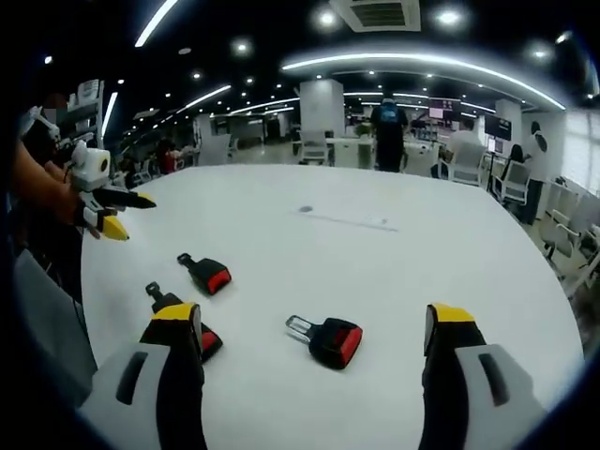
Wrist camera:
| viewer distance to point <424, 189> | 692 millimeters |
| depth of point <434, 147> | 2553 millimeters |
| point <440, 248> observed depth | 347 millimeters |
